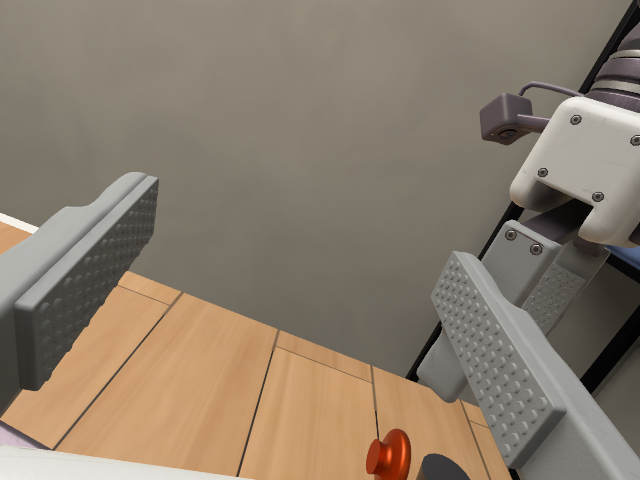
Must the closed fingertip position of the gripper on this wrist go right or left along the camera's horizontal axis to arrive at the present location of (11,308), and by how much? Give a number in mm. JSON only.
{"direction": "left", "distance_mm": 49}

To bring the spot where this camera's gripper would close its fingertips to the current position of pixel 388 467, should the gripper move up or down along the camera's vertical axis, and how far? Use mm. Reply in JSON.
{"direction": "down", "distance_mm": 160}

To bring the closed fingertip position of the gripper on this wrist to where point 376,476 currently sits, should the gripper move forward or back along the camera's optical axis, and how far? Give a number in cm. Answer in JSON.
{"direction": "forward", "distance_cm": 15.7}

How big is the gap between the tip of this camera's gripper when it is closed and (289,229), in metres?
1.246

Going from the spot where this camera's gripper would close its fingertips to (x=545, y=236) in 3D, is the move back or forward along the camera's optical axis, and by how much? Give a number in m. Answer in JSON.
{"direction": "forward", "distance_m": 0.031}

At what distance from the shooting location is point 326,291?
1459mm

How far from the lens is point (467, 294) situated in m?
0.132

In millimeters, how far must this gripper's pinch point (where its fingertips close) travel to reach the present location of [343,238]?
1244

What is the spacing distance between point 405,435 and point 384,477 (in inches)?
1.25

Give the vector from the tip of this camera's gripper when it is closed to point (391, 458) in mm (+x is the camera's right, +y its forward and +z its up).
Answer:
(56, 143, -154)

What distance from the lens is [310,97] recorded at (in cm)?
124.0

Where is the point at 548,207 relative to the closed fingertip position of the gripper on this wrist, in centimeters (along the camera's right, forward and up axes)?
(12.5, 6.7, 1.8)

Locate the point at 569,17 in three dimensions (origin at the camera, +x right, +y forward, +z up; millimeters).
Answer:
(691, 1128, 616)

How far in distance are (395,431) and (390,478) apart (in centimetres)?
3.3

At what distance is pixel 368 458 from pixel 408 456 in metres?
0.036

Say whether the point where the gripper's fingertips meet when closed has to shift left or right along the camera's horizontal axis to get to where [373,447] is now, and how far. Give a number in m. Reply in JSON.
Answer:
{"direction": "right", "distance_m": 0.045}

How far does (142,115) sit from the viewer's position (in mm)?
1288

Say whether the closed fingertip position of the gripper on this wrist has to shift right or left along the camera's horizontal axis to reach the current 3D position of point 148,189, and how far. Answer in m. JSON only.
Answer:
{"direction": "left", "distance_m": 0.048}

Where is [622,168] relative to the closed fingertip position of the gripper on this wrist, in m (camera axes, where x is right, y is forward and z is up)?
(0.124, 0.015, 0.029)

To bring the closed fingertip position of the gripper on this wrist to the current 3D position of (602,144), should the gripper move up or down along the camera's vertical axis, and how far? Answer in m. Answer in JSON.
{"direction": "up", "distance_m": 0.040}
